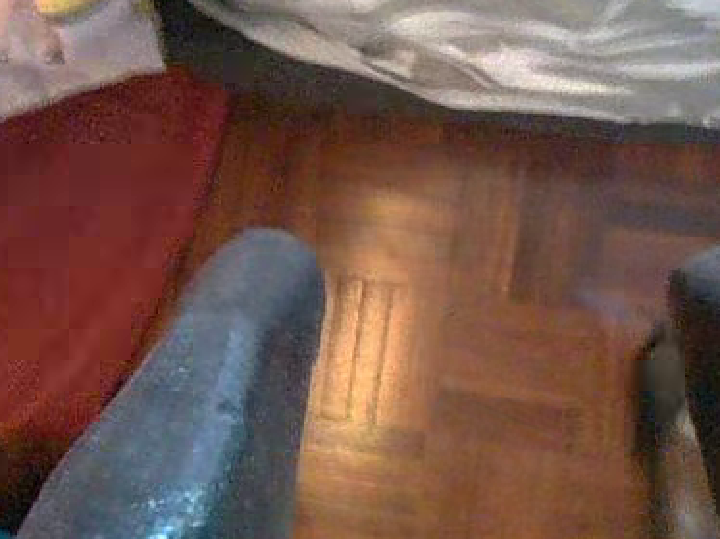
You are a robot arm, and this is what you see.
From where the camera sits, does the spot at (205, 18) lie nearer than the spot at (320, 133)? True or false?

True.

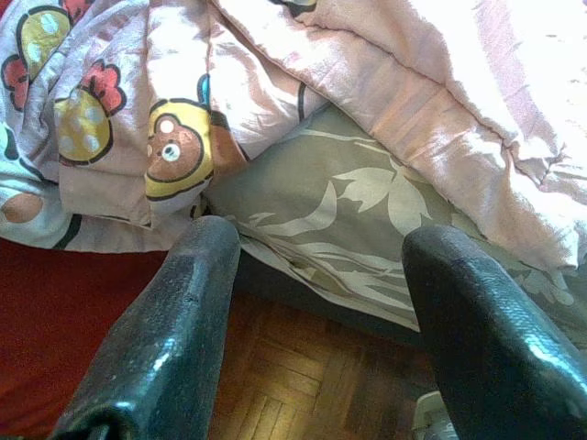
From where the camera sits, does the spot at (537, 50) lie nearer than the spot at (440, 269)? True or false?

False.

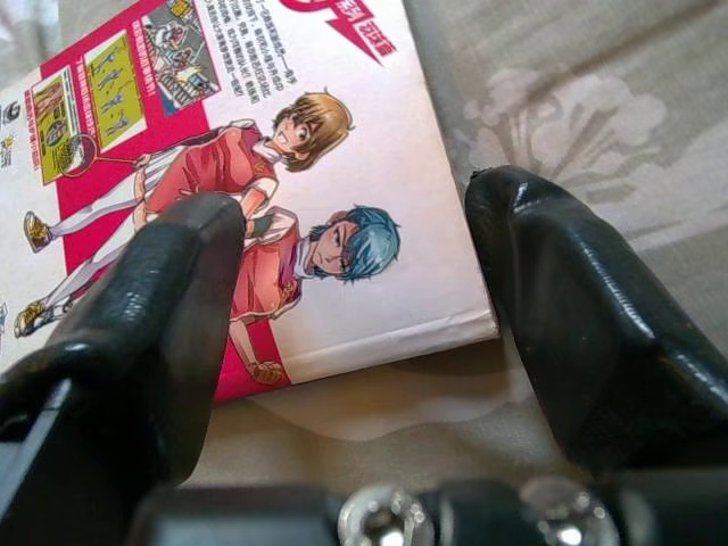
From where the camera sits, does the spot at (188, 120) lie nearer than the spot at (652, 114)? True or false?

False.

